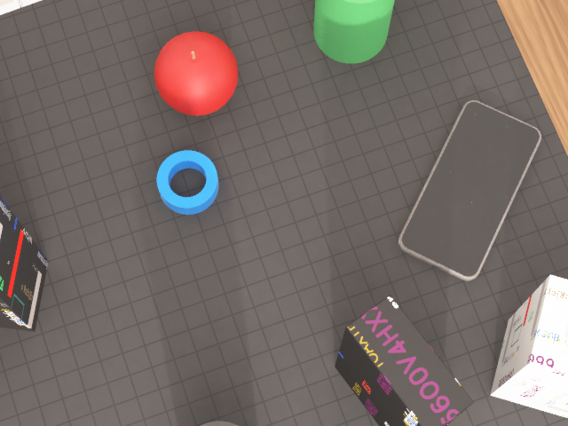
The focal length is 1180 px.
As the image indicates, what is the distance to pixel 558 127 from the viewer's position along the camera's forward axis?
1.914 m

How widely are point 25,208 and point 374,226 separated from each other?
0.964 ft

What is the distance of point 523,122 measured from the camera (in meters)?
1.010

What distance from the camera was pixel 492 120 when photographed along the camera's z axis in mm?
1010

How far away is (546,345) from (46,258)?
1.354ft

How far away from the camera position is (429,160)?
100.8 cm

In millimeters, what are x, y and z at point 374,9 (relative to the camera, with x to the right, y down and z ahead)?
(71, -162, 938)

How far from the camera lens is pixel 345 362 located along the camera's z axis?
893mm

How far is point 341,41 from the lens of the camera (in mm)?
994

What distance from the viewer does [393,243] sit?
0.987 meters

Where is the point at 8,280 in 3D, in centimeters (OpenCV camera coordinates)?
(-20.1, 4.9, 85.9)

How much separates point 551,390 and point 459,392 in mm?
111

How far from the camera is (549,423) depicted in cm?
94.4

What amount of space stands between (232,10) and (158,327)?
292 millimetres
